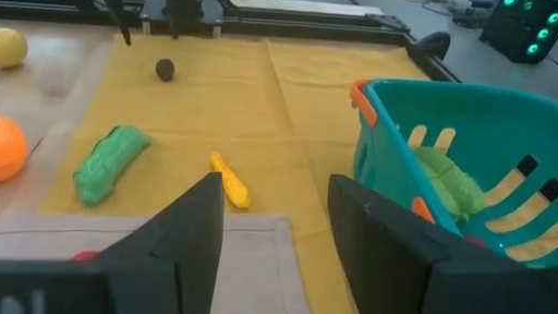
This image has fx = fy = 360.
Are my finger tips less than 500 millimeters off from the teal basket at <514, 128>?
yes
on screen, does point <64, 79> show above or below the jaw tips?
above
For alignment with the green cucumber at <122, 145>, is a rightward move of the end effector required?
no
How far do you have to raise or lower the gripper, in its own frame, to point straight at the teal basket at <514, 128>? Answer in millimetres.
down: 39 millimeters
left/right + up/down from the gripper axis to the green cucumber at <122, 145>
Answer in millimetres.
left: 109 millimeters and down: 56 millimeters
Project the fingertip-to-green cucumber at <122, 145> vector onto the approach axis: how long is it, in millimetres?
about 184 millimeters
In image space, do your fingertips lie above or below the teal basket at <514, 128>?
below
